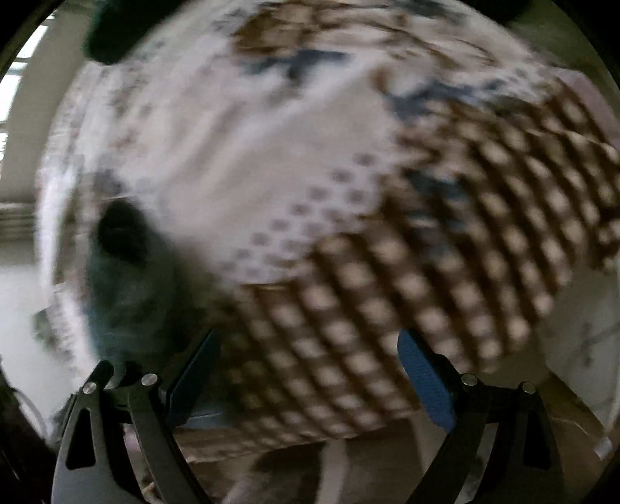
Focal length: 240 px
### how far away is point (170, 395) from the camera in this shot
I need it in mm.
I'd say 60 mm.

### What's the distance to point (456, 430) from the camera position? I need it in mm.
It's roughly 43 mm from the lens.

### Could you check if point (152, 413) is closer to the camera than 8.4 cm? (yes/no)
Yes

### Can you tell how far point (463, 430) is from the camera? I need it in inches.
About 1.7 in.

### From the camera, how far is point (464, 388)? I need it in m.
About 0.060 m.

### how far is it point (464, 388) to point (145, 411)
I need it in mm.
About 102 mm apart.

